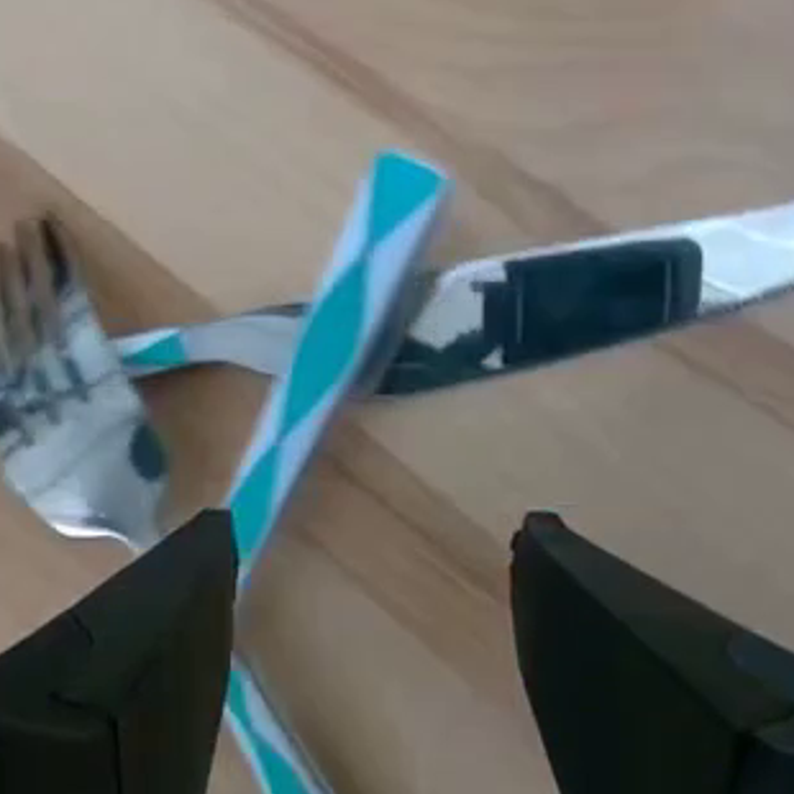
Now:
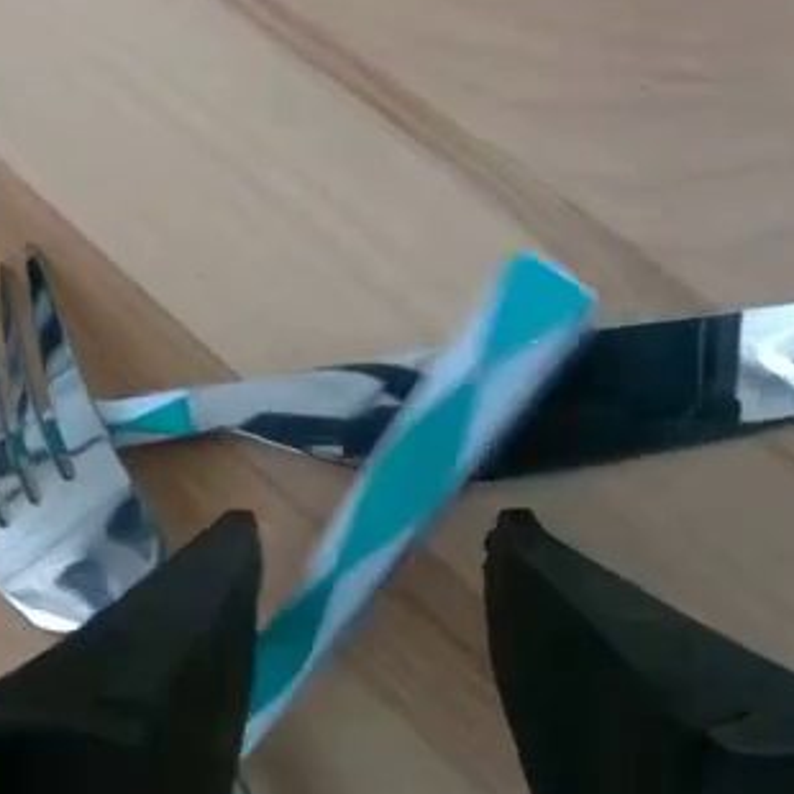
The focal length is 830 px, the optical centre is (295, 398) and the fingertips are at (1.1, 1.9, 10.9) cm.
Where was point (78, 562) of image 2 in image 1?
[98, 475]
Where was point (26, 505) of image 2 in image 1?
[49, 433]
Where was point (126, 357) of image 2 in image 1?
[128, 301]
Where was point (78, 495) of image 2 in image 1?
[96, 422]
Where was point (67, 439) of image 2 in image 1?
[85, 374]
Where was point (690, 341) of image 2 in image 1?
[586, 261]
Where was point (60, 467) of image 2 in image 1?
[79, 399]
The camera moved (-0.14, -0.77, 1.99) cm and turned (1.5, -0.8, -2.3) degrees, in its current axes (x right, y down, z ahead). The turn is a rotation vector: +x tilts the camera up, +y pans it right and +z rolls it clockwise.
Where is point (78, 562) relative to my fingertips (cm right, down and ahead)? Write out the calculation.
Same point in image 1: (98, 475)
Lens distortion: small
Corrected for the turn = (98, 475) rotated by (-1.5, 0.8, 2.3) degrees = (106, 489)
Disparity in y = 489 − 562 = -73 px
Pixels from centre = 489 − 398 = 91 px
Depth = (focal length × move down − pixels from centre × move ahead) ÷ disparity = (830 × (-0.77) − 91 × 1.99) ÷ (-73) = (-639.1 − 181.09) ÷ (-73) = -820.19 ÷ (-73) = 11.2 cm
Right of the camera = (x − centre x) × depth ÷ focal length = (78 − 295) × 11.2 ÷ 830 = -2.9 cm
Down from the camera = (y − centre y) × depth ÷ focal length = (562 − 398) × 11.2 ÷ 830 = 2.2 cm
From the fingertips = (right, down, depth) − fingertips = (-2.9, 2.2, 11.2) − (1.1, 1.9, 10.9) = (-4.0, 0.3, 0.3) cm
If I closed now, would that point be between the fingertips? maybe
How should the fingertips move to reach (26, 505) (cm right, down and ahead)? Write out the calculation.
Same point in image 1: (49, 433)
Lens distortion: small
Corrected for the turn = (49, 433) rotated by (-1.5, 0.8, 2.3) degrees = (60, 445)
Disparity in y = 445 − 505 = -60 px
Pixels from centre = 445 − 398 = 47 px
Depth = (focal length × move down − pixels from centre × move ahead) ÷ disparity = (830 × (-0.77) − 47 × 1.99) ÷ (-60) = (-639.1 − 93.53) ÷ (-60) = -732.63 ÷ (-60) = 12.2 cm
Right of the camera = (x − centre x) × depth ÷ focal length = (26 − 295) × 12.2 ÷ 830 = -4.0 cm
Down from the camera = (y − centre y) × depth ÷ focal length = (505 − 398) × 12.2 ÷ 830 = 1.6 cm
From the fingertips = (right, down, depth) − fingertips = (-4.0, 1.6, 12.2) − (1.1, 1.9, 10.9) = (-5.1, -0.3, 1.3) cm
If I closed now, would that point be between the fingertips? no
